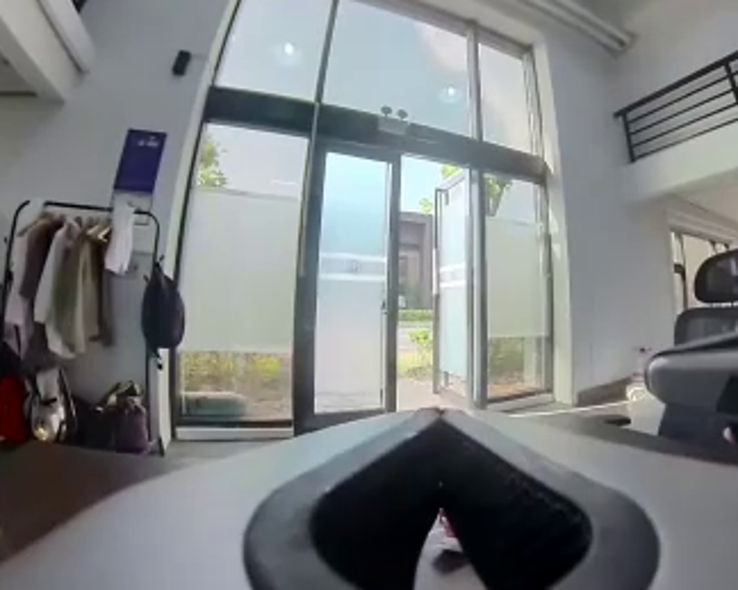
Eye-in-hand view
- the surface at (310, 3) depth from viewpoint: 2.73 meters
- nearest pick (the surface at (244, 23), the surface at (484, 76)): the surface at (244, 23)
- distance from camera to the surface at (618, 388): 3.21 meters
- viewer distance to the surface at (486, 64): 3.25 meters
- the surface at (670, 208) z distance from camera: 3.59 meters
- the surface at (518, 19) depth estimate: 3.01 meters
